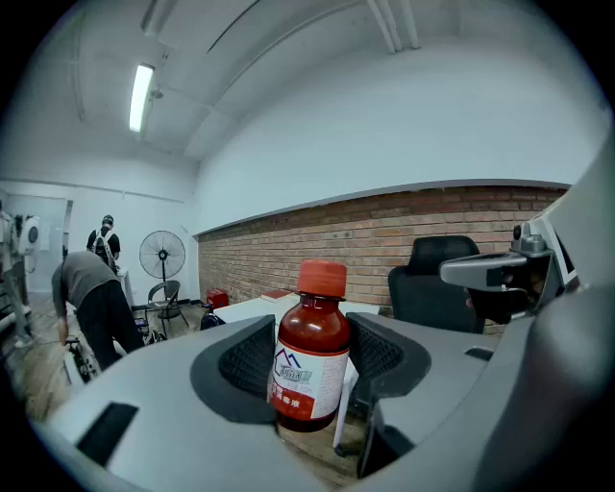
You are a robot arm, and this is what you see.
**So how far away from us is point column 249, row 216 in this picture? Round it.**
About 4 feet from the camera.

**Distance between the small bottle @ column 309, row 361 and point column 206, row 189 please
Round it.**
~10 feet

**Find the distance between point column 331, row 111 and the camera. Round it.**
3 feet, roughly.

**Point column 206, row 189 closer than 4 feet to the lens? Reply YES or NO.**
NO

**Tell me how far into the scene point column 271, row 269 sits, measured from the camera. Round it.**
4 feet.

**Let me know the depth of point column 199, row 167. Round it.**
Somewhere near 8 feet.

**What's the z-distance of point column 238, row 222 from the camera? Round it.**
Close to 5 feet.

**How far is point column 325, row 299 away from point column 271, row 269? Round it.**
About 4 feet.

